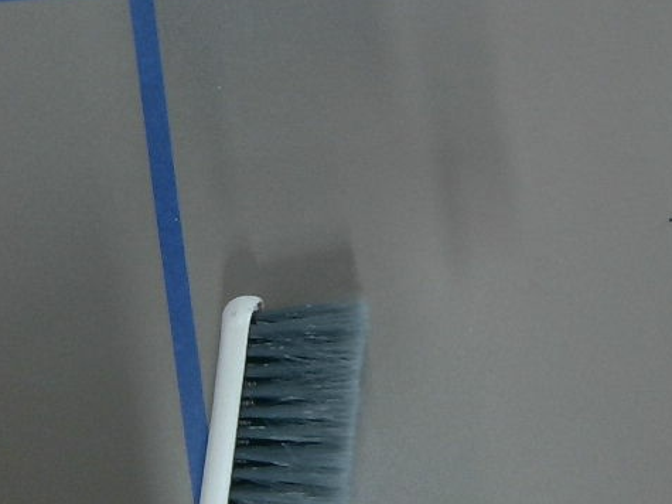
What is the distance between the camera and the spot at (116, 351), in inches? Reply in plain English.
Maybe 11.2 in.
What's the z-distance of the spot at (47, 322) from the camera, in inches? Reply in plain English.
It's roughly 11.1 in from the lens.
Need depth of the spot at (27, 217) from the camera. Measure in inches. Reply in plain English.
The spot at (27, 217) sits about 11.0 in away.
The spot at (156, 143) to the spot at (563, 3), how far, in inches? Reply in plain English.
Looks like 7.6 in.
